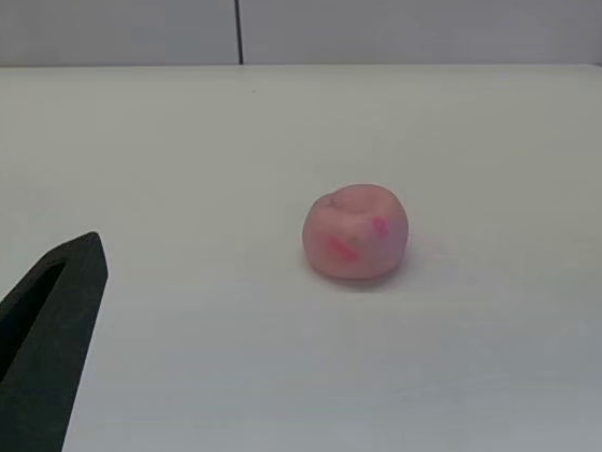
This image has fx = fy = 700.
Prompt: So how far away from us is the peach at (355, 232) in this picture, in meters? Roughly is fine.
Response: 0.39 m

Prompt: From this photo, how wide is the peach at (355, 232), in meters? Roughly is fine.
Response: 0.06 m

